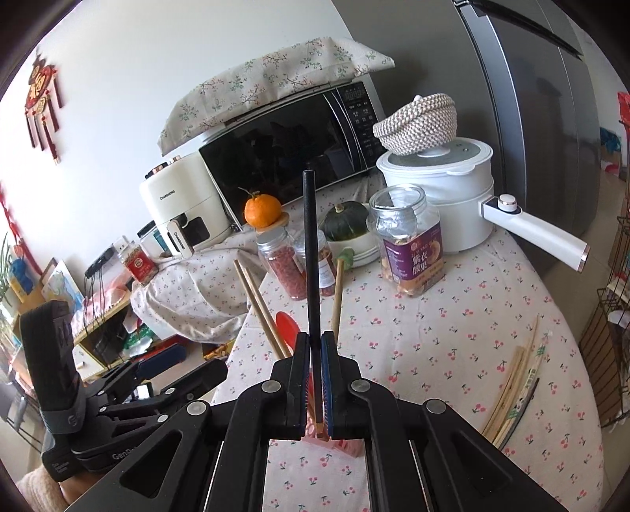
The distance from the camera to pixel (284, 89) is 43.0 cm.
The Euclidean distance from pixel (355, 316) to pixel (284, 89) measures 51.5 cm.
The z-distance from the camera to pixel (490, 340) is 26.5 cm.
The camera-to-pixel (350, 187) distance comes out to 64.9 cm.
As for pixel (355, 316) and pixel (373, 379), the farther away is pixel (355, 316).
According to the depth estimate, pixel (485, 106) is 32.9 cm from the camera.
